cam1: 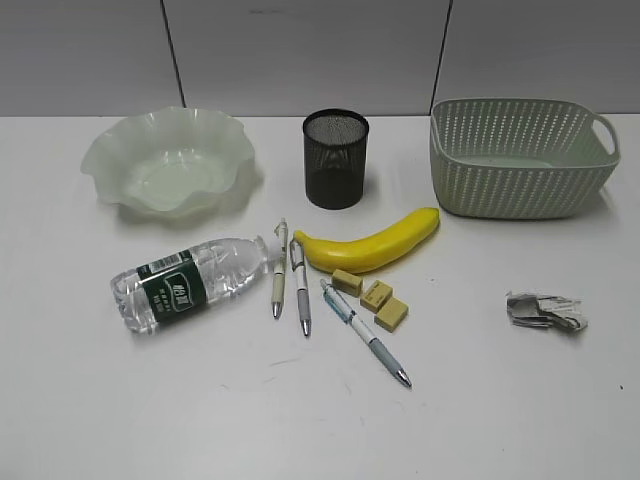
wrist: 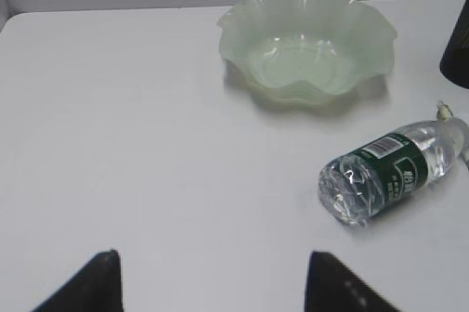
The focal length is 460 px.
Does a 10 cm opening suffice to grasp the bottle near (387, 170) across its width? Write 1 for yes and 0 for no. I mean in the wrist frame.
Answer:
1
